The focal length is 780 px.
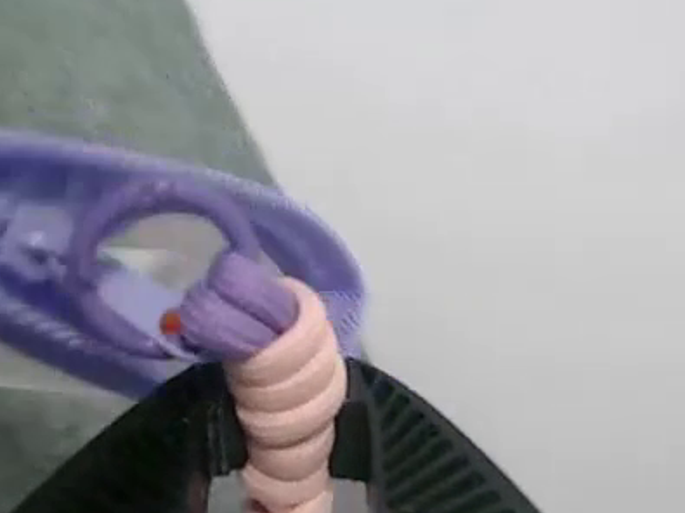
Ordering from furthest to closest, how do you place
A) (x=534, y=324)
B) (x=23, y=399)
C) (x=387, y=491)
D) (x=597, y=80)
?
(x=534, y=324) > (x=597, y=80) > (x=23, y=399) > (x=387, y=491)

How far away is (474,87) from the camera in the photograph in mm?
433

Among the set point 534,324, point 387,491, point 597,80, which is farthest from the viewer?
point 534,324

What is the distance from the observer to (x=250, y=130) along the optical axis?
1.687ft

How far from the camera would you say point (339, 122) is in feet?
1.576

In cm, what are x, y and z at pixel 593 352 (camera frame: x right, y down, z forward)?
(14.1, 5.4, 43.8)

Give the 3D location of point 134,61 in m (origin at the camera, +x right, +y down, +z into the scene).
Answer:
(-0.124, -0.116, 0.465)

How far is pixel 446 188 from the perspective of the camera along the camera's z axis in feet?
1.496

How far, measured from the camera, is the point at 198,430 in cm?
10.8

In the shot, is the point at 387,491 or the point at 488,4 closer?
the point at 387,491

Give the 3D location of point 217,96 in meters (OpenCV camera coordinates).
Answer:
(-0.082, -0.105, 0.510)

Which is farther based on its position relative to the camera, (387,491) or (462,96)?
(462,96)

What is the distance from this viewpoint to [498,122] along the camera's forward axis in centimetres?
43.1

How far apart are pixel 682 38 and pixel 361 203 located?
0.202 metres

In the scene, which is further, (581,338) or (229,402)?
(581,338)

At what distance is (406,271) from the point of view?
48.2cm

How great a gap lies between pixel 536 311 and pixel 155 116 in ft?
0.816

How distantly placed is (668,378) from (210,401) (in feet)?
1.211

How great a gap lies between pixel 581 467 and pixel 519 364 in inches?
2.71

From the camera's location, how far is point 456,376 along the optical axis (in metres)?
0.484

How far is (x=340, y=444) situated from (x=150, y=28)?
42.9 cm

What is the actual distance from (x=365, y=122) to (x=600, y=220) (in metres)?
0.150

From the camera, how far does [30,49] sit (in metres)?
0.409
